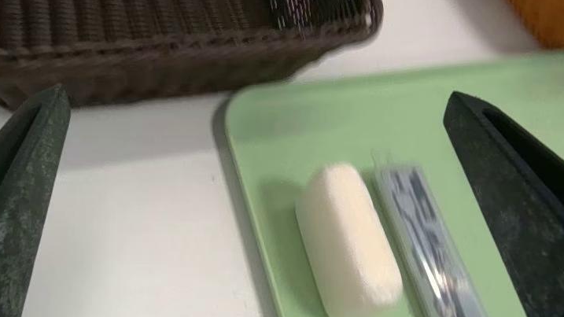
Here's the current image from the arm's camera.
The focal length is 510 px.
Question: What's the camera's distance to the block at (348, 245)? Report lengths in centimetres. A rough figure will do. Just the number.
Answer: 29

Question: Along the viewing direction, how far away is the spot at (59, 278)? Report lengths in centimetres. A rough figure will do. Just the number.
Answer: 30

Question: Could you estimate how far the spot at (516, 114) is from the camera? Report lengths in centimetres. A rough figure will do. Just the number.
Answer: 45

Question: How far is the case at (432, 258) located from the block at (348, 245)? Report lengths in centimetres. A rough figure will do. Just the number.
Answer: 9

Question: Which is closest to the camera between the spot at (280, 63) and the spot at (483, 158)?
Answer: spot at (483, 158)

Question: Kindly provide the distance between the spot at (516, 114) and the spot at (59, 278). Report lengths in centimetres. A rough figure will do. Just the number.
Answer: 38

